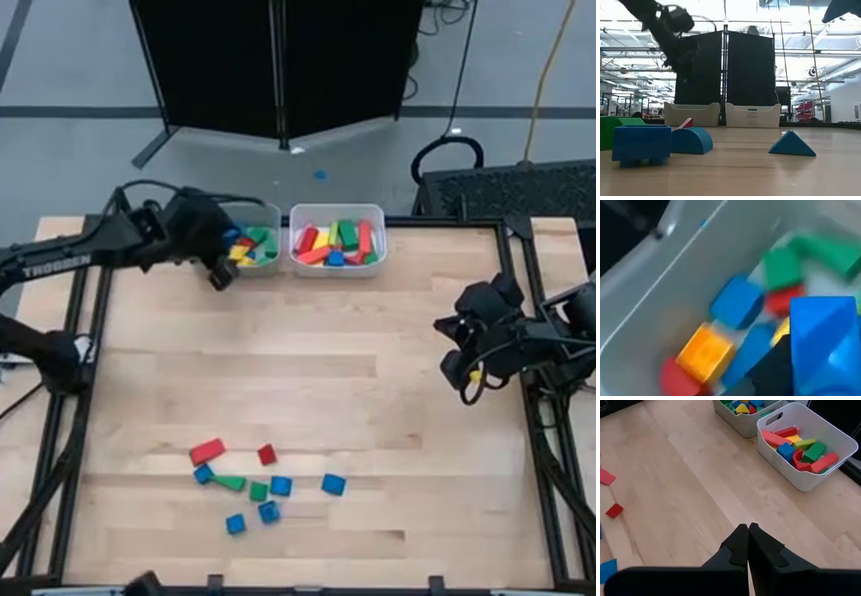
range the blue block located at (826, 353) to pixel (697, 202) (inches) = 55.7
distance from camera to the blue block located at (826, 353) (inches) = 3.1
farther from lens, pixel (605, 291) or pixel (819, 219) = pixel (605, 291)
camera-to-pixel (844, 390) distance (inches) = 2.9
pixel (699, 261)/pixel (808, 358) farther from lens = pixel (699, 261)
distance between pixel (844, 390) and pixel (605, 291) (inches) = 56.2
camera-nearest of pixel (697, 202) and pixel (678, 374) = pixel (678, 374)
pixel (808, 358) to pixel (699, 261) dist (inches) = 6.5
